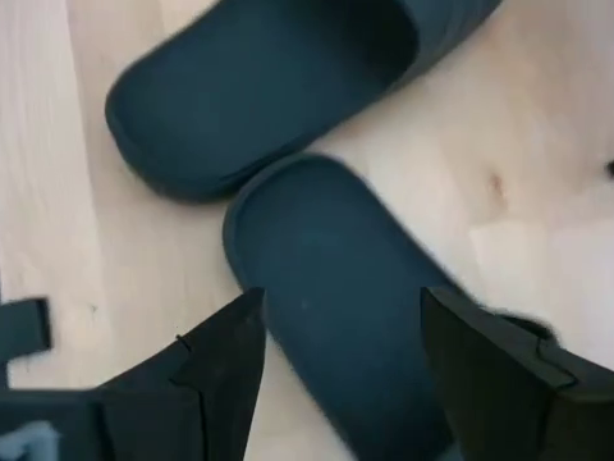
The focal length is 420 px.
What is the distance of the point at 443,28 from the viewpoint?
0.210 metres

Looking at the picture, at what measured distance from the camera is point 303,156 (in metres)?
0.187

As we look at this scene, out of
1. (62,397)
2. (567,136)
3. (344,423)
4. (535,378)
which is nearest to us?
(62,397)

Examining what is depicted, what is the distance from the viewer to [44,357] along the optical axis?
183 mm

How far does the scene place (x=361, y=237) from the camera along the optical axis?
18.9 cm

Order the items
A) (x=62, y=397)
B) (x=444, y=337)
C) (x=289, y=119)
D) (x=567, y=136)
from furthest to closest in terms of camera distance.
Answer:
(x=567, y=136)
(x=289, y=119)
(x=444, y=337)
(x=62, y=397)

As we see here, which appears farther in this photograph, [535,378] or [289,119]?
[289,119]

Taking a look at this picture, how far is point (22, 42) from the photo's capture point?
20.9 cm

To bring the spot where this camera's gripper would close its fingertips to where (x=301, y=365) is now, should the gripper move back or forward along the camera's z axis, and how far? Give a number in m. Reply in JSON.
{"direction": "forward", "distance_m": 0.066}

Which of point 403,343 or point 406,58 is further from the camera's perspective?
point 406,58

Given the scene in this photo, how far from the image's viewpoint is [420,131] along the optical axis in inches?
9.28

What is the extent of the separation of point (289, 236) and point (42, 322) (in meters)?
0.119

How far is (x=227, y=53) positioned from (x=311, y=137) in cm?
5.9

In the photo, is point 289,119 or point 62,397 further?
point 289,119

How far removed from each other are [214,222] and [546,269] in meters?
0.186

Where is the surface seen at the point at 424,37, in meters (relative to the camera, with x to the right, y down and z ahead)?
(0.057, -0.094, 0.200)

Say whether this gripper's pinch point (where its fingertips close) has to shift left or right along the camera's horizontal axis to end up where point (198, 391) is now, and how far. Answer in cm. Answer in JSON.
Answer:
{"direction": "left", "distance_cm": 2.4}

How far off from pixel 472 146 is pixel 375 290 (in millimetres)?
113

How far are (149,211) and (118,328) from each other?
57 mm

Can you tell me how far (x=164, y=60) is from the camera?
0.198m

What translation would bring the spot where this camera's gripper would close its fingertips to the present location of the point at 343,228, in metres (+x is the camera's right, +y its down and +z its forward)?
(0.008, -0.020, 0.079)

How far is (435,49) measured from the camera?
21.4 centimetres

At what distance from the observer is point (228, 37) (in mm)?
204

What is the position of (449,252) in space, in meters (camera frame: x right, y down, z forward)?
(0.078, 0.012, 0.224)

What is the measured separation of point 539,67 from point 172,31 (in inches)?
8.79

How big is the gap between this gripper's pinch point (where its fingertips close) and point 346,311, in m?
0.077

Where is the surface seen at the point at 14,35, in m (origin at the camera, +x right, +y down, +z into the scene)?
(-0.152, -0.101, 0.209)
